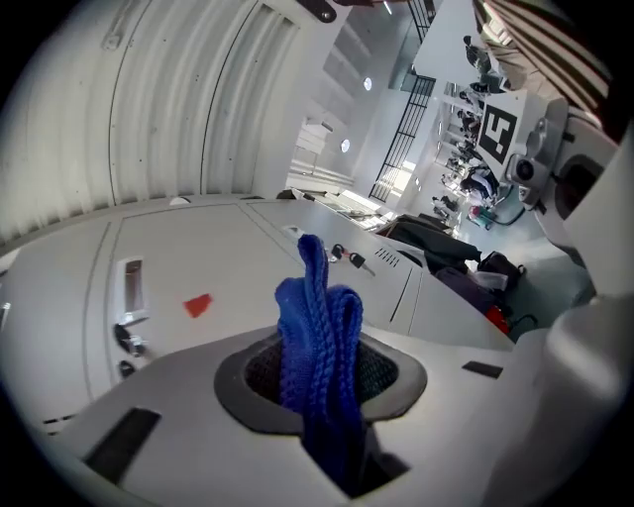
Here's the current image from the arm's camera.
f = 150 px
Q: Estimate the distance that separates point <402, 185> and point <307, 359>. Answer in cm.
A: 690.6 centimetres.
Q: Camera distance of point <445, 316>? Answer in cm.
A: 23.7 centimetres.
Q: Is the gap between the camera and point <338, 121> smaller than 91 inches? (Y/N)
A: N.
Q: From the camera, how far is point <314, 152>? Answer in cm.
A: 450.2 centimetres.
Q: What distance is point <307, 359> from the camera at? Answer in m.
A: 0.068 metres.
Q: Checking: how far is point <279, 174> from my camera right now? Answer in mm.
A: 1293 millimetres.
